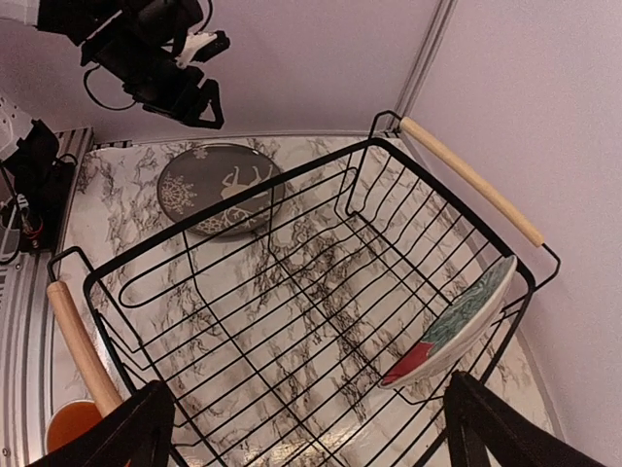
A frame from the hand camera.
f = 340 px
[request] In the approach direction, what's the distance between the fingertips and the dish rack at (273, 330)?
[reply] 26.2 cm.
[request] lateral offset of the dish rack from the end effector's fingertips.
[reply] Left by 4.1 cm.
